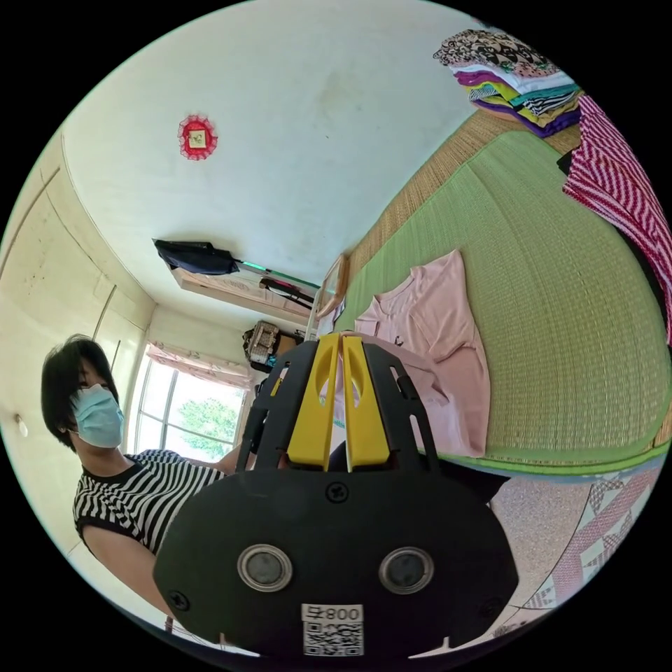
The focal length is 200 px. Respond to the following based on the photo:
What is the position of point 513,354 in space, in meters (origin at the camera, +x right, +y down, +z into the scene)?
(0.264, 0.019, 0.222)

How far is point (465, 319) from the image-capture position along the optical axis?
1.053ft

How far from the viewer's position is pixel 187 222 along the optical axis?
0.997m

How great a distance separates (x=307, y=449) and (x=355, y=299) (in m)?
0.913

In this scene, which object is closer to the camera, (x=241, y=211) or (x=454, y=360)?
(x=454, y=360)

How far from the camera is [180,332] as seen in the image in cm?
265.8

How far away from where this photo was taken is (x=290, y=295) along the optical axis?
158.4 centimetres

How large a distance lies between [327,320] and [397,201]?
796 millimetres

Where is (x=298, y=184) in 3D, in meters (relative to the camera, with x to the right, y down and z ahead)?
(-0.191, -0.775, 0.774)

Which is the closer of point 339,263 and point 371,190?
point 371,190

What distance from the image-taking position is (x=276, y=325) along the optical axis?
261.1 centimetres

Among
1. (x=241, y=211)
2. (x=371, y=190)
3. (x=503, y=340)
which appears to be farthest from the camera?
(x=241, y=211)

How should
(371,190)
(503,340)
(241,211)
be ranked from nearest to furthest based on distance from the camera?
1. (503,340)
2. (371,190)
3. (241,211)

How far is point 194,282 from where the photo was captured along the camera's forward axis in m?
1.962

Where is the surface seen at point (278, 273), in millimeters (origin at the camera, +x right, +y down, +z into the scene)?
(-485, -564, 1511)

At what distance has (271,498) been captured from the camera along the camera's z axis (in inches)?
1.65

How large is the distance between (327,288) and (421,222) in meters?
0.873

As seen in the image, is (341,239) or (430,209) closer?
(430,209)

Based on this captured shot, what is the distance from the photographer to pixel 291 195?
84.0 cm

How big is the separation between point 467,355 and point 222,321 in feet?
10.720

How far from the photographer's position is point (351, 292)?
1.010 metres

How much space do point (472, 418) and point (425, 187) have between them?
2.465 ft

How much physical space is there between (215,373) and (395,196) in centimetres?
319.6
